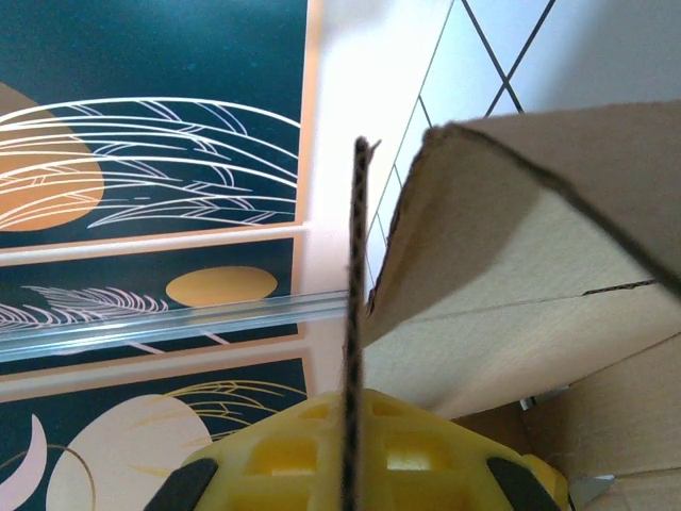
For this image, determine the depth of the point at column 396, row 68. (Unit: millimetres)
363 mm
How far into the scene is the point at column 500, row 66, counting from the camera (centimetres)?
27.0 cm
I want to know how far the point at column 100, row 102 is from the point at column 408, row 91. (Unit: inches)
10.5 in
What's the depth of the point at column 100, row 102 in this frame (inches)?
13.4 in
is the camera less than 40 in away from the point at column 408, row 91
yes
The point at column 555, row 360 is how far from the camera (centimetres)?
18.1 cm
